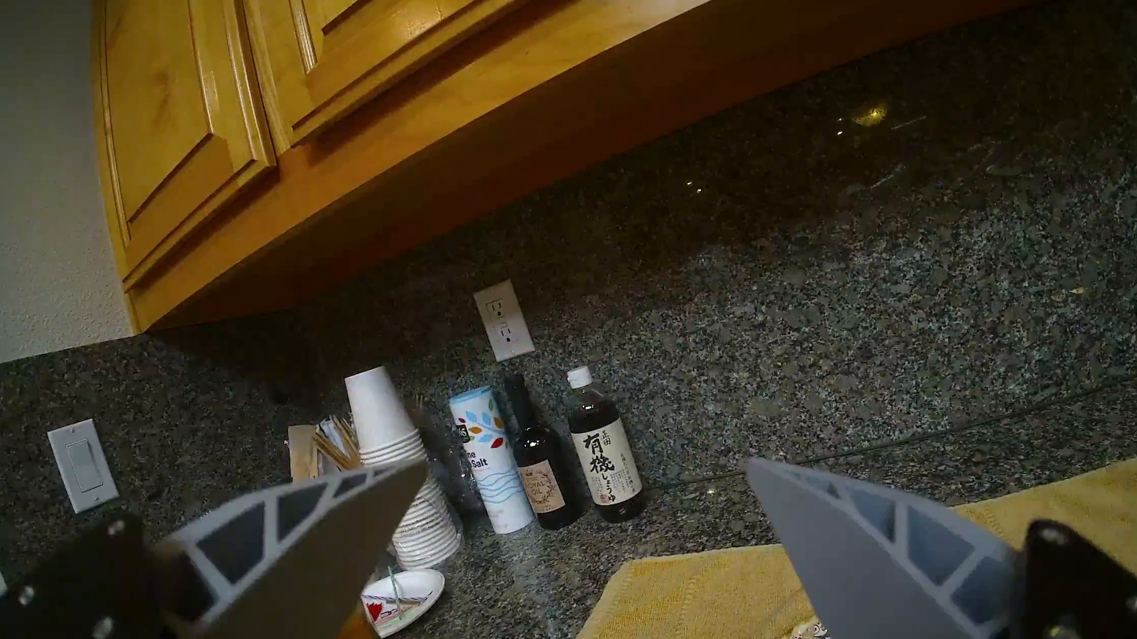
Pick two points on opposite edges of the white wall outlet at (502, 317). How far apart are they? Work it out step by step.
True span ≈ 11.1 cm
Edge pixels: (491, 286), (516, 355)
Apparent span = √((516 - 491)² + (355 - 286)²) = 73 px
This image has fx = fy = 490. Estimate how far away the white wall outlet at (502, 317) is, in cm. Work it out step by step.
Distance = focal length · true span / apparent span = 490 · 11.1 / 73 = 74.5 cm
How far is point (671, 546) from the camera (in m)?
0.54
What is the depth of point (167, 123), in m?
0.52
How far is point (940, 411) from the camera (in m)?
0.55
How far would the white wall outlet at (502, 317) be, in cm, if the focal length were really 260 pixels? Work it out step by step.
Distance = focal length · true span / apparent span = 260 · 11.1 / 73 = 39.5 cm
